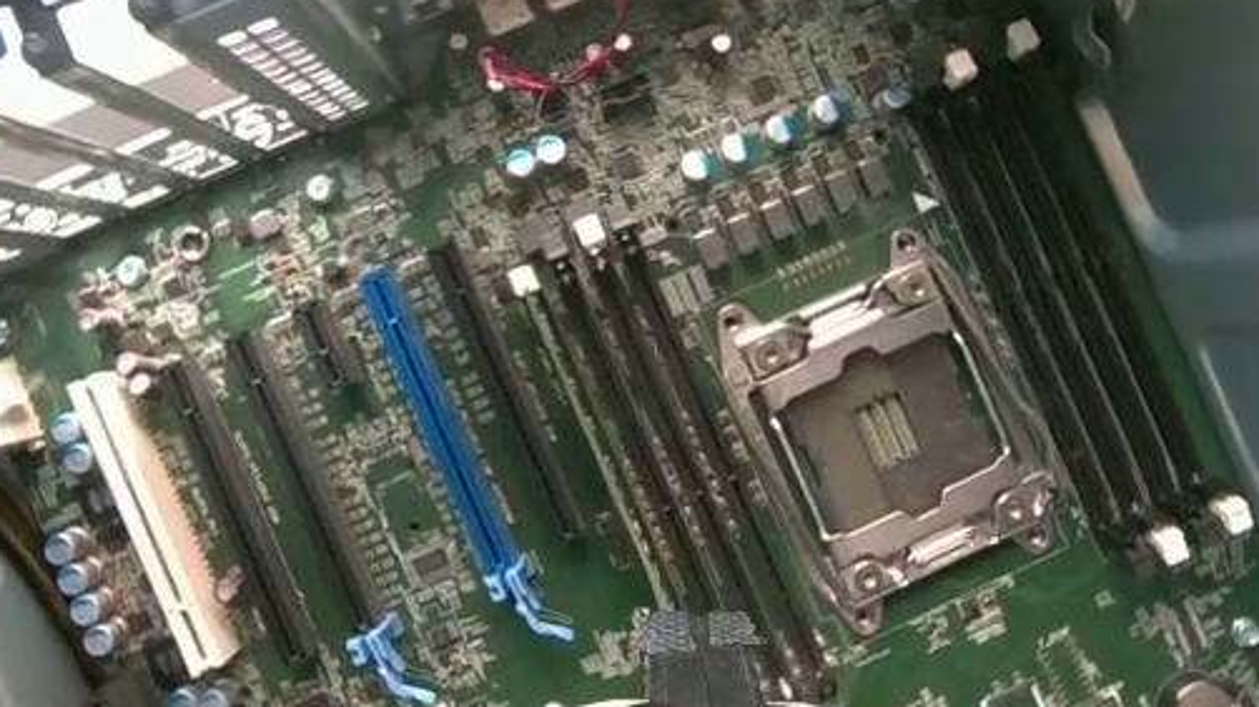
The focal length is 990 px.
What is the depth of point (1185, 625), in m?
0.291
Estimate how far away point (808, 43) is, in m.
0.293
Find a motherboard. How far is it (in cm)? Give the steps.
Pixel: (768, 322)
Endpoints: (157, 682), (1142, 275)
Size in pixels = √((1142 − 157)² + (682 − 275)²) = 1066 px
True size ≈ 30.8 cm
Depth = focal length × true size ÷ size in pixels = 990 × 30.8 ÷ 1066 = 28.6 cm
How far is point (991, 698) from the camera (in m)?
0.288
